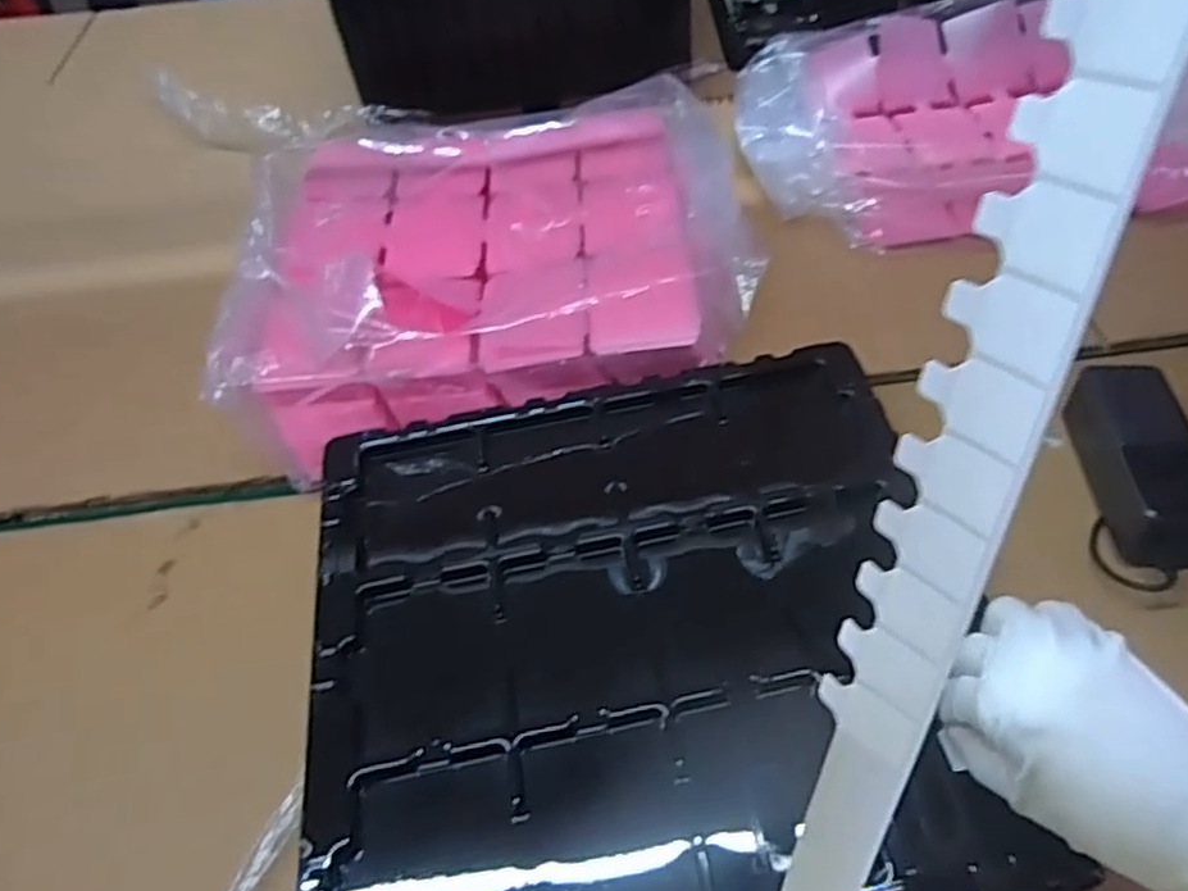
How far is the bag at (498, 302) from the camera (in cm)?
67.3
